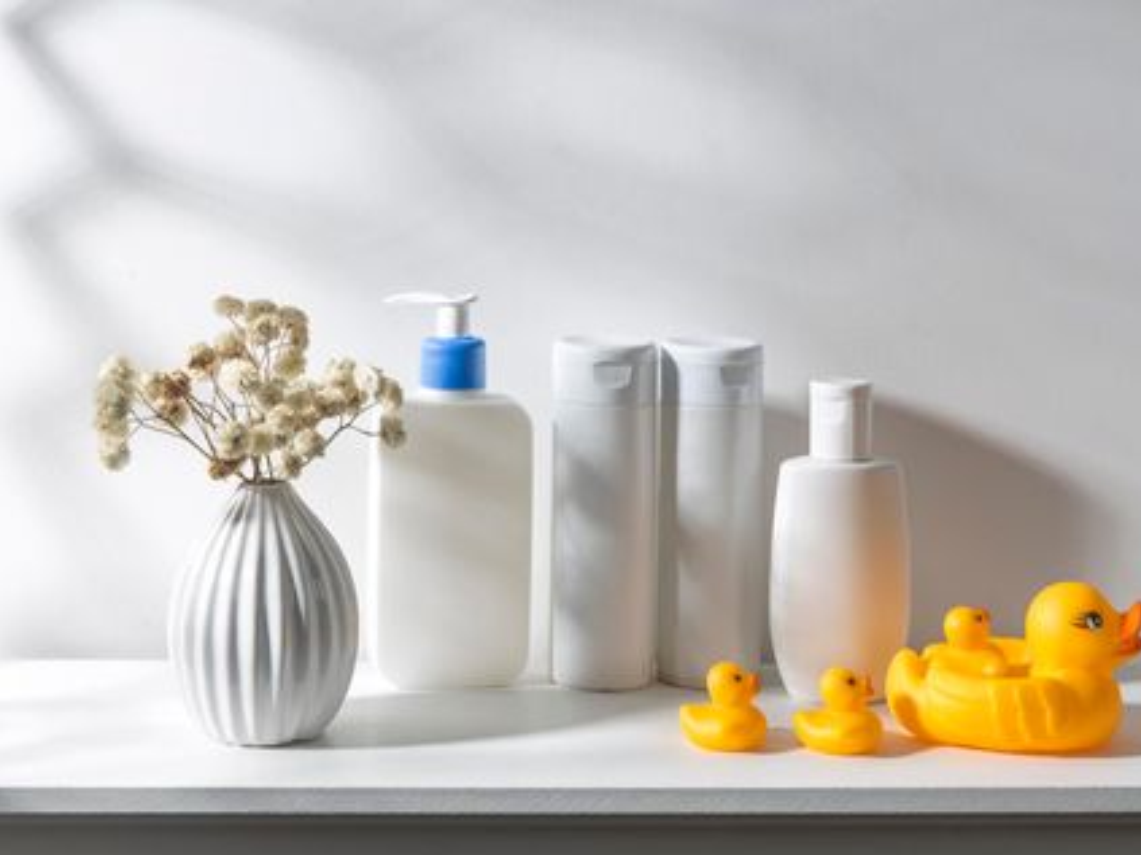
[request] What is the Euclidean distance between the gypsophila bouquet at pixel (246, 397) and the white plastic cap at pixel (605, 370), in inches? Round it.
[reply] 7
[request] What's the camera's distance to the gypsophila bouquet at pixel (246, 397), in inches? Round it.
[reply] 55
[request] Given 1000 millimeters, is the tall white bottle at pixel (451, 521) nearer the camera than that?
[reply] Nope
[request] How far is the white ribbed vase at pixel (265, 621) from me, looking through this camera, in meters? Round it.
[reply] 1.37
